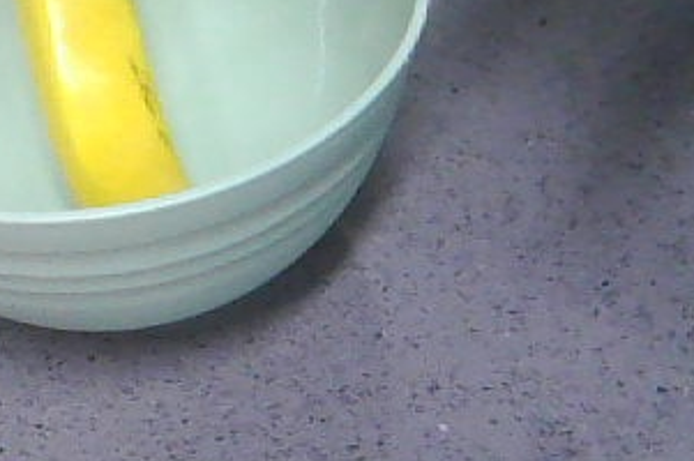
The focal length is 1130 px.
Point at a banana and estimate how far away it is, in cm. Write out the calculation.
Pixel: (74, 5)
Opposite edges: (23, 34), (134, 4)
Apparent size = sqrt((134 - 23)^2 + (34 - 4)^2) = 115 px
Actual size ≈ 3.8 cm
Distance = focal length * actual size / apparent size = 1130 * 3.8 / 115 = 37.3 cm
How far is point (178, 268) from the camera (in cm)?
29.4
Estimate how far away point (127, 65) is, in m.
0.370
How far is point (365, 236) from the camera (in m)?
0.388
